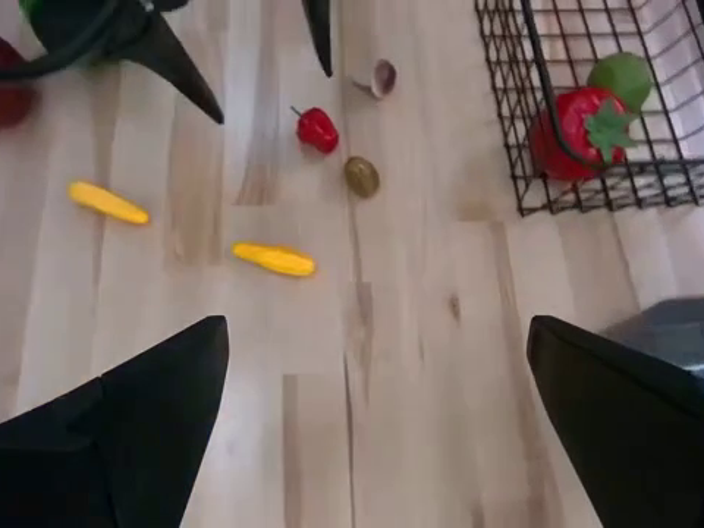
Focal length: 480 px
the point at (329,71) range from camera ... 12.0 in.
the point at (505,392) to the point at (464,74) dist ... 10.6 in.
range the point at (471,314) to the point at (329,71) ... 7.8 in.
